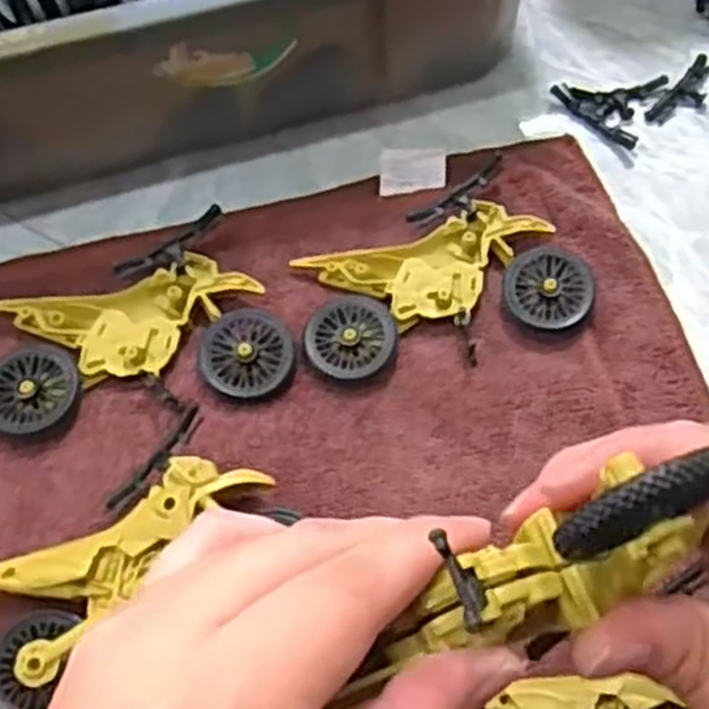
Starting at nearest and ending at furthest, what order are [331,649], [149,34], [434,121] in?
1. [331,649]
2. [149,34]
3. [434,121]

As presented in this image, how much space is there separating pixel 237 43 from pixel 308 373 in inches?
5.38

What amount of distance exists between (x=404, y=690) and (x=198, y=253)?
243 mm

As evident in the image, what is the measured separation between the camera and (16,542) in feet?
1.16

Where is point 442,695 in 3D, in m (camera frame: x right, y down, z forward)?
(0.017, 0.067, 0.182)

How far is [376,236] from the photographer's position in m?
0.40

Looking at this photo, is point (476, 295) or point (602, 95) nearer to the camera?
point (476, 295)

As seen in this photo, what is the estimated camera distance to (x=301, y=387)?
0.37m

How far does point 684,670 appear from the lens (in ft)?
0.63

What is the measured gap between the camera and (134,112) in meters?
0.40

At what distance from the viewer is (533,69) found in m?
0.44

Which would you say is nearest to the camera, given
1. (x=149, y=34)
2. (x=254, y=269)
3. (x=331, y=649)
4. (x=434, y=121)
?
(x=331, y=649)

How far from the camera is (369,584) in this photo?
18.1cm

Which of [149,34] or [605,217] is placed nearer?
[149,34]

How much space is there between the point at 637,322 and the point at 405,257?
101 millimetres

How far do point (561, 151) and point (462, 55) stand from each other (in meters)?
0.07

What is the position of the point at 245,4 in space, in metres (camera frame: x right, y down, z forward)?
(-0.041, -0.133, 0.352)

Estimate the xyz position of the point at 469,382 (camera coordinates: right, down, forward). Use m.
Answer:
(0.047, 0.011, 0.369)

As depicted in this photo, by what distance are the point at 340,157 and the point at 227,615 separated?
0.946 feet

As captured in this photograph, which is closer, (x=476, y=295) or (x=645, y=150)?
(x=476, y=295)

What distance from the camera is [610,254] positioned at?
389 mm

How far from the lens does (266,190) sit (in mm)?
421

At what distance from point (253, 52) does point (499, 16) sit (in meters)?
0.12
